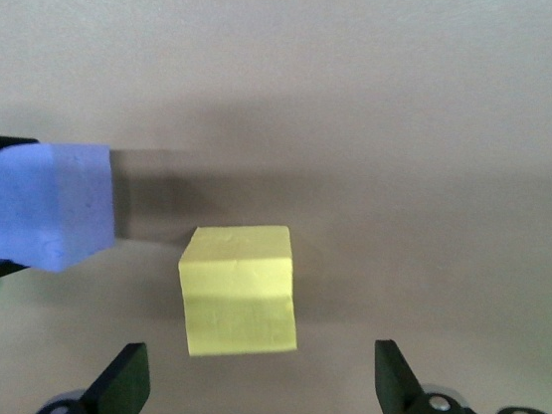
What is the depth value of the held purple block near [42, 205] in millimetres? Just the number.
196
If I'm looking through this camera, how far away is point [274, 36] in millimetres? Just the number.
230
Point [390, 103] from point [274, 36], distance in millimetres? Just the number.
81
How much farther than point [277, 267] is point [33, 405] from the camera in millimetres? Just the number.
176
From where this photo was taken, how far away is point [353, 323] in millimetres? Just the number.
284
